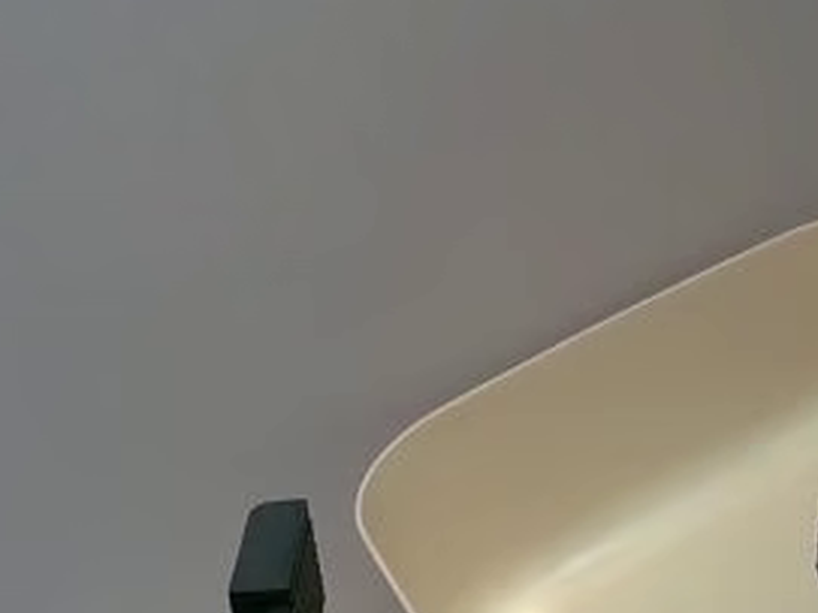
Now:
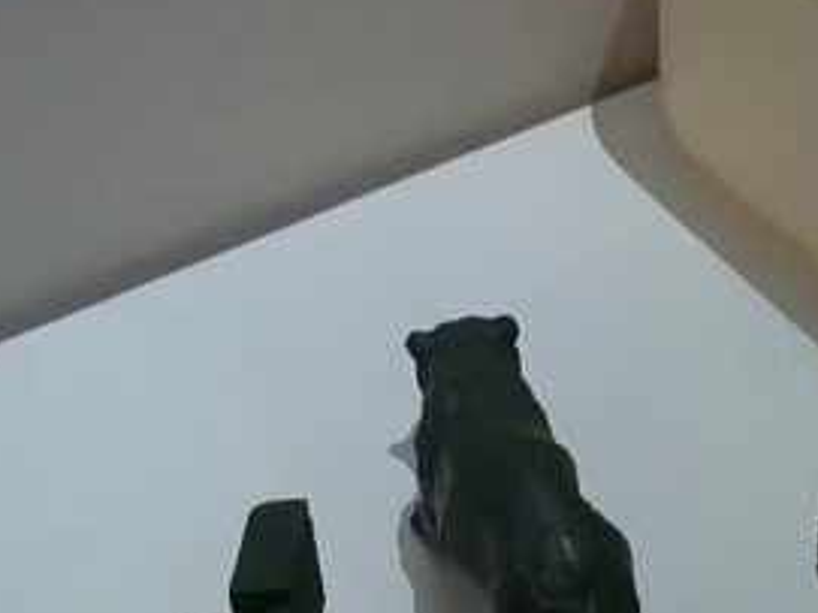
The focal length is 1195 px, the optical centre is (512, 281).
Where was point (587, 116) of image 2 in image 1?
out of view
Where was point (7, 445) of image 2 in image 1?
out of view
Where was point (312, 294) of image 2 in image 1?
out of view
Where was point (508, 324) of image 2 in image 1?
out of view
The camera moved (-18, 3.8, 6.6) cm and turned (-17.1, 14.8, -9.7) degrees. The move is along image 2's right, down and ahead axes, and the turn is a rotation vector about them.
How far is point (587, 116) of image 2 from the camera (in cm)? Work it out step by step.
In image 1: out of view, so can't triangulate
Depth ~ 34.6 cm
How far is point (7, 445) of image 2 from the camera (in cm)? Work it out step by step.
In image 1: out of view, so can't triangulate
Depth ~ 24.6 cm
